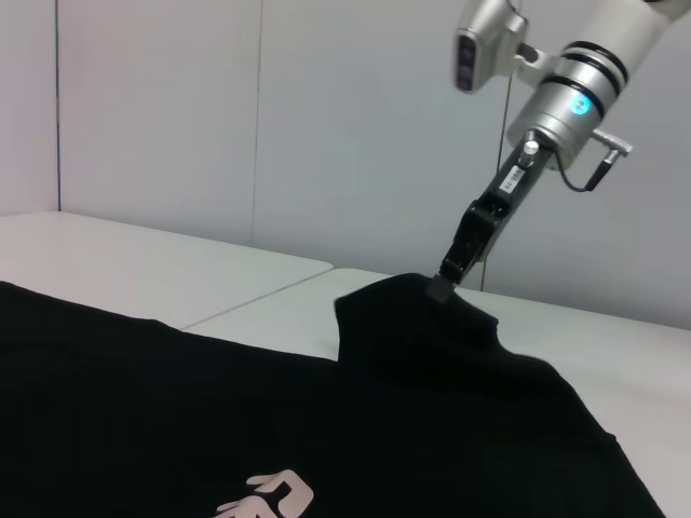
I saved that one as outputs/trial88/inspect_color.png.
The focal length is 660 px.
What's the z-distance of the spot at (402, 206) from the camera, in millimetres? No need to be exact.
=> Estimated at 916 mm.
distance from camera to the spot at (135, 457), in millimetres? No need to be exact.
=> That's 408 mm.
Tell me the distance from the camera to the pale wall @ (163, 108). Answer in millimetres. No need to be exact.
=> Somewhere near 1032 mm.
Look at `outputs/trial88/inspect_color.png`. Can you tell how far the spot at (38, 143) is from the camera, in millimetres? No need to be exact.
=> Looks like 1095 mm.
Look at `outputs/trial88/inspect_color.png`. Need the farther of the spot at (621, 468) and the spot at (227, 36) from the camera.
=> I'd go with the spot at (227, 36).
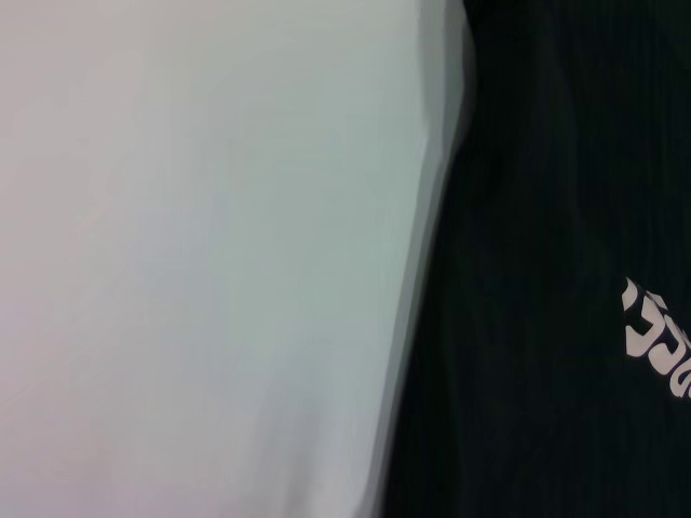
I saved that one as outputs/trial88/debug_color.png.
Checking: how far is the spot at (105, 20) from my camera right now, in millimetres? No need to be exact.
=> Maybe 167 mm.
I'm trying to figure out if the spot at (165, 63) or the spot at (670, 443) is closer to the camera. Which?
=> It's the spot at (165, 63).
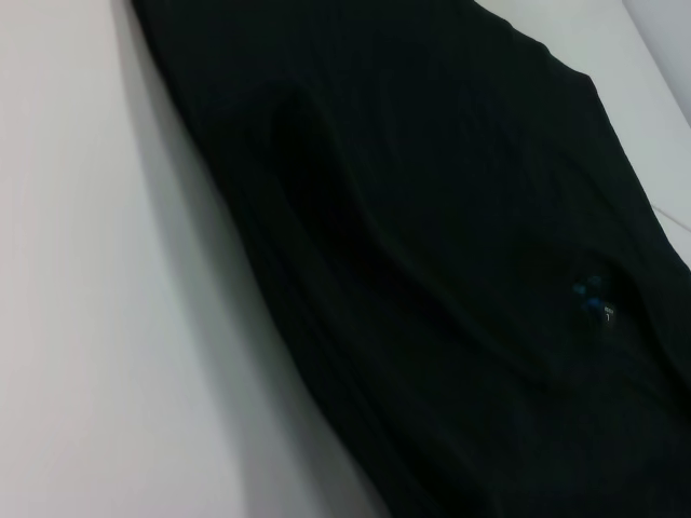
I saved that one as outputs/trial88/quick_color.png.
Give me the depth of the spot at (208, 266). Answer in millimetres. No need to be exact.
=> The camera is 215 mm from the spot at (208, 266).
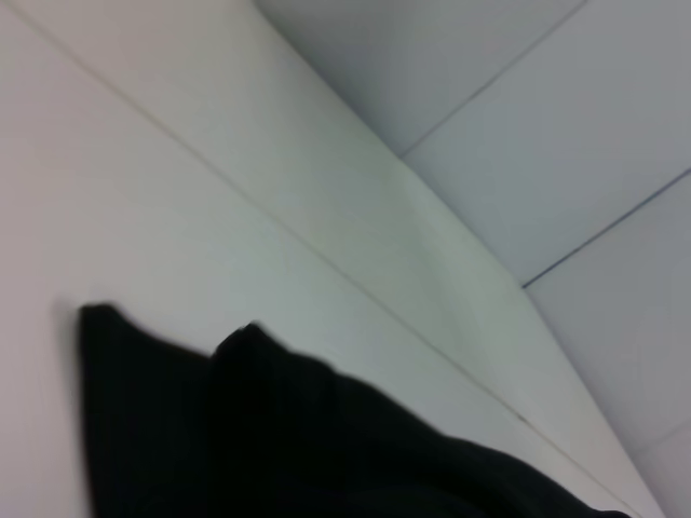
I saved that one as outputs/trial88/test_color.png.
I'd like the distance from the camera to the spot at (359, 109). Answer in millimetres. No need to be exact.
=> Roughly 1066 mm.
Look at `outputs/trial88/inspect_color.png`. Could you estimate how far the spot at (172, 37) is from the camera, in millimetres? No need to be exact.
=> That's 1002 mm.
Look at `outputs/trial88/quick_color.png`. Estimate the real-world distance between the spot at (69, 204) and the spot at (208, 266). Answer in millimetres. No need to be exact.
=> Around 46 mm, point to point.
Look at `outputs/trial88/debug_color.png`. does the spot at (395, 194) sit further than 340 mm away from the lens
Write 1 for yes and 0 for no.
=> 0
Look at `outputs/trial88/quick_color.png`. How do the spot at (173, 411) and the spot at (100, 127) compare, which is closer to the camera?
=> The spot at (173, 411), it seems.
